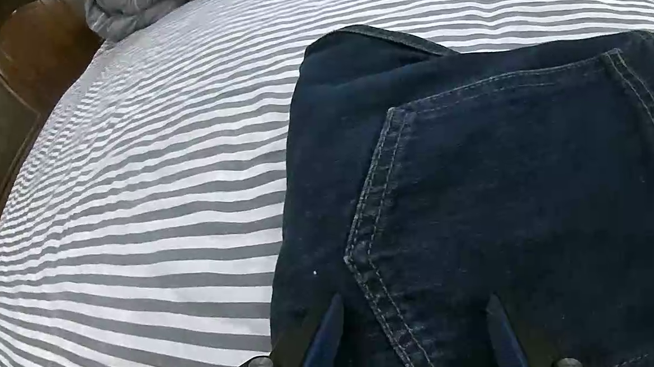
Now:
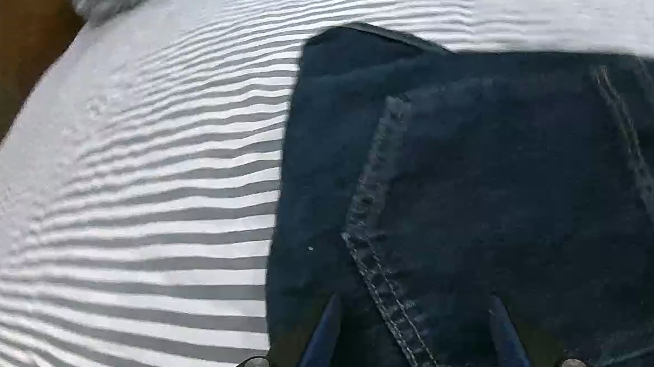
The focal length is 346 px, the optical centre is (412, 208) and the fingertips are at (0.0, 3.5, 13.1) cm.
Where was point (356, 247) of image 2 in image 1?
[360, 269]
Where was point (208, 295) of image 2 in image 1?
[218, 312]
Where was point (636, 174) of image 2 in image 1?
out of view
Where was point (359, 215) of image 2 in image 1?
[361, 235]
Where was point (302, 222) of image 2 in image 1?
[306, 233]
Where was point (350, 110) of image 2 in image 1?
[354, 120]
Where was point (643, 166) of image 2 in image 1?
out of view
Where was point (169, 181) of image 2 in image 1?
[181, 195]
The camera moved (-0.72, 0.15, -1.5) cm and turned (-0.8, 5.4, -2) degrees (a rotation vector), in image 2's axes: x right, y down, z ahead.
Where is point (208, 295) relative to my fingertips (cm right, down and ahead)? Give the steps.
Same point in image 1: (218, 312)
Lens distortion: noticeable, but triangulation still works here
Corrected for the turn = (218, 312) rotated by (0.8, -5.4, 2) degrees = (170, 305)
Shift in x = 170 - 208 = -38 px
Pixels from centre = 170 - 412 = -242 px
Depth = (focal length · move right - pixels from centre · move ahead) / shift = (346 · (-0.72) - (-242) · (-1.5)) / (-38) = (-249.12 - 363) / (-38) = -612.12 / (-38) = 16.1 cm
Right of the camera ≈ -11.1 cm
Down from the camera ≈ 4.7 cm
Offset = (right, down, depth) - fingertips = (-11.1, 4.7, 16.1) - (0.0, 3.5, 13.1) = (-11.1, 1.2, 3.0) cm
If I closed now, would that point be between the fingertips? no
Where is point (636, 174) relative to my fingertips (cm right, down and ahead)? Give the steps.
Same point in image 1: out of view, so can't triangulate
Depth ≈ 14.1 cm
Right of the camera ≈ 10.8 cm
Down from the camera ≈ -1.7 cm
Offset = (right, down, depth) - fingertips = (10.8, -1.7, 14.1) - (0.0, 3.5, 13.1) = (10.8, -5.2, 1.0) cm
If I closed now, would that point be between the fingertips? no
